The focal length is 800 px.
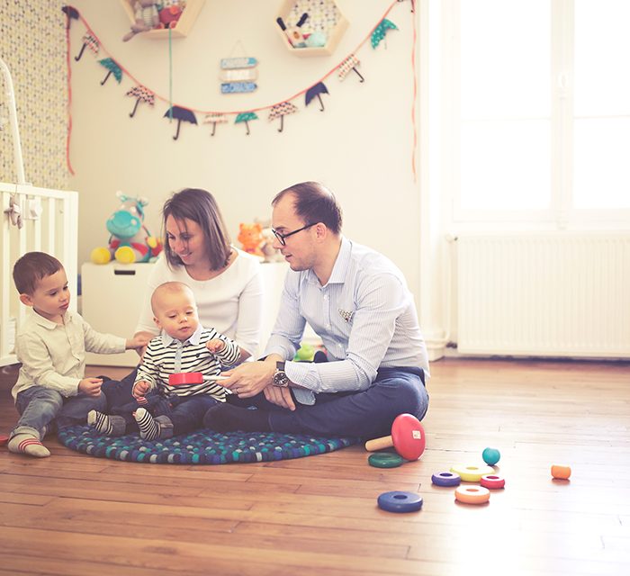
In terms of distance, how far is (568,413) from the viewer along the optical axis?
8.20 feet

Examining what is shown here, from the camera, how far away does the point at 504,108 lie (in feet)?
12.7

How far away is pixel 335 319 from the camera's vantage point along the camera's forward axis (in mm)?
2158

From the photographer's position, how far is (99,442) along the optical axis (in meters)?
2.06

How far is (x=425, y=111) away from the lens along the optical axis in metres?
3.74

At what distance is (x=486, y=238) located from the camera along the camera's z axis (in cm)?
376

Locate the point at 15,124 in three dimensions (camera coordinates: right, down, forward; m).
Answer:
(-1.05, -0.57, 2.82)

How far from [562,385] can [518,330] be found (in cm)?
71

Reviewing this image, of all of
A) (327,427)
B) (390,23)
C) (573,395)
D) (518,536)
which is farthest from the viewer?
(390,23)

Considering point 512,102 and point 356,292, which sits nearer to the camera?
point 356,292

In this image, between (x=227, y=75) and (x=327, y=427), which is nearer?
(x=327, y=427)

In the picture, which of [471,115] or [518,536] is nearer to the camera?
[518,536]

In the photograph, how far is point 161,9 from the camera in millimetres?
4008

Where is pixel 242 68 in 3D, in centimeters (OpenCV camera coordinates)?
(-36, -109, 398)

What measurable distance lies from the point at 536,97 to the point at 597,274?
2.97 ft

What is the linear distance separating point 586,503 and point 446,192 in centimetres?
255

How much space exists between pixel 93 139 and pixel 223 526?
10.4 ft

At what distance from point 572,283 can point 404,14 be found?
4.84 ft

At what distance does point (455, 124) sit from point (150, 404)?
2.37m

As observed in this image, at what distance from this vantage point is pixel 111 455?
1.96 m

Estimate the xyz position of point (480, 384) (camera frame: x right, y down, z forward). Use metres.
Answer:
(0.64, 0.37, 3.09)

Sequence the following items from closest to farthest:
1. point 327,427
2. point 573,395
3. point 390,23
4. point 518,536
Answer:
point 518,536, point 327,427, point 573,395, point 390,23

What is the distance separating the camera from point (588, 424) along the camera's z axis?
7.67ft
